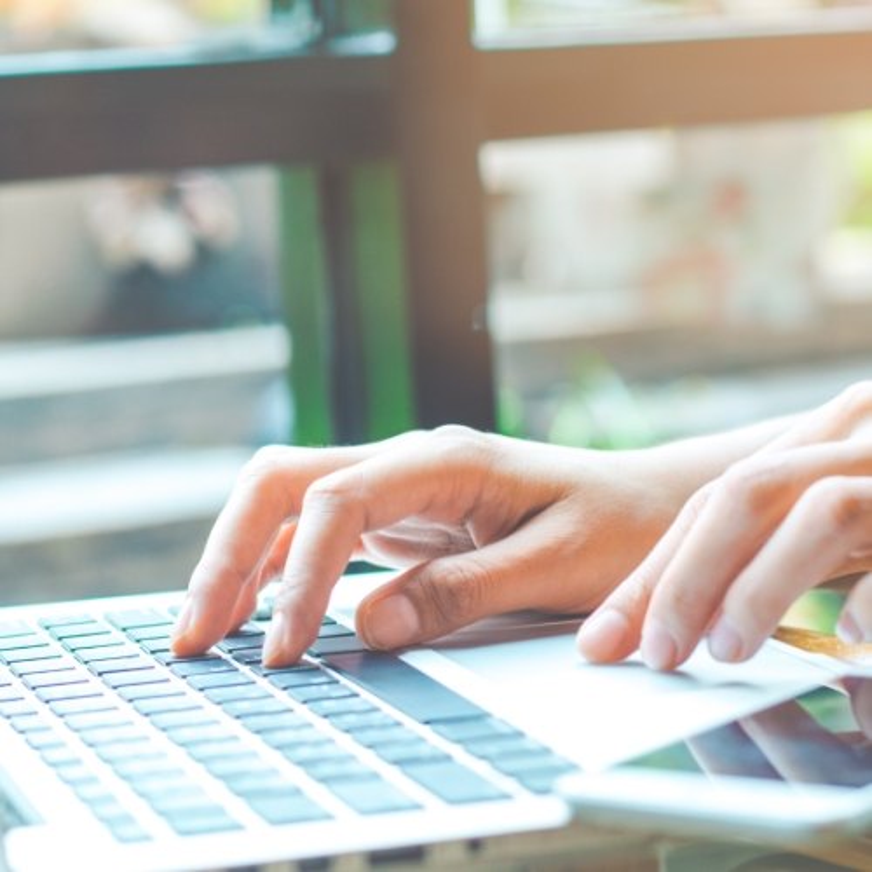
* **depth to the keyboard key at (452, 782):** 56.4 cm
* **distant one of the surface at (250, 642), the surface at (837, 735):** the surface at (250, 642)
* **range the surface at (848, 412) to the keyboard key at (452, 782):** 23.2 cm
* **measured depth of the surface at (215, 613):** 68.5 cm
